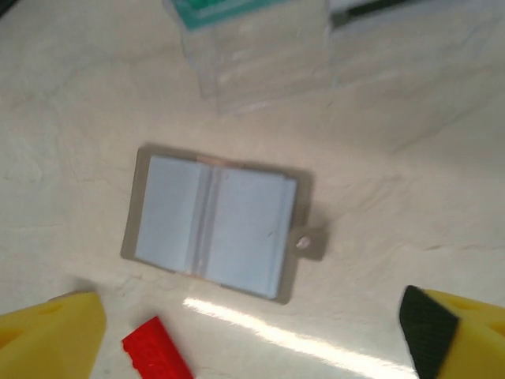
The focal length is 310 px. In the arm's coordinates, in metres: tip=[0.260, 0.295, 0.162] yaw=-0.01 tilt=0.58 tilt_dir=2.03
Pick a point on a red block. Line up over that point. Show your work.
Red block: pixel (156, 358)
Where the gripper would land: (306, 250)
Gap right in the image: about -0.128 m
Gap up in the image: about -0.095 m
Image right, in the arm's axes = (cos(yaw), sin(yaw)) = (cos(-0.01), sin(-0.01)) = (1.000, -0.010)
Image up, in the arm's axes = (-sin(yaw), cos(yaw)) = (0.010, 1.000)
Move = gap right * image right + gap up * image up = -0.128 * (1.000, -0.010) + (-0.095) * (0.010, 1.000) = (-0.129, -0.094) m
Goal = tip + move = (0.260, 0.295) + (-0.129, -0.094) = (0.131, 0.201) m
Length of the move = sqrt((-0.129)^2 + (-0.094)^2) = 0.160 m
Lined up before the move (within 0.02 m)? 0.160 >= 0.02, so no
